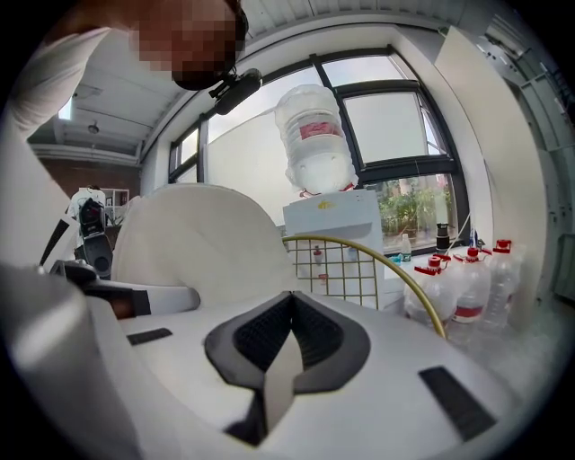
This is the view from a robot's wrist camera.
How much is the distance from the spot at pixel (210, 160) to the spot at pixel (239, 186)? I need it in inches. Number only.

25.9

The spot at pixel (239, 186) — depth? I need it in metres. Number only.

1.347

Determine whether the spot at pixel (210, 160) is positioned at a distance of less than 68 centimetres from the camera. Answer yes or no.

no

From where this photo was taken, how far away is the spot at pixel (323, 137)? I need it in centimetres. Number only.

39.8

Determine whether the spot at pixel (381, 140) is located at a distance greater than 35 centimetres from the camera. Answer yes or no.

yes

